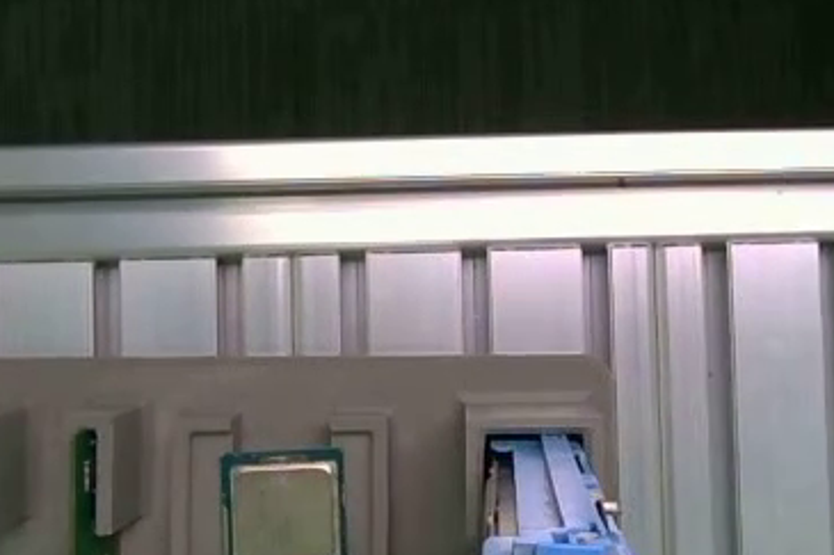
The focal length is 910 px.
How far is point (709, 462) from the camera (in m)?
0.295
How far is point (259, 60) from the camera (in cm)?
111.3
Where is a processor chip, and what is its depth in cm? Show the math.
Location: (282, 494)
Endpoints: (225, 516), (344, 511)
Size in the image = √((344 - 225)² + (516 - 511)²) = 119 px
Physical size ≈ 3.5 cm
Depth = focal length × physical size / size in the image = 910 × 3.5 / 119 = 26.8 cm
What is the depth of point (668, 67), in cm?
113.8
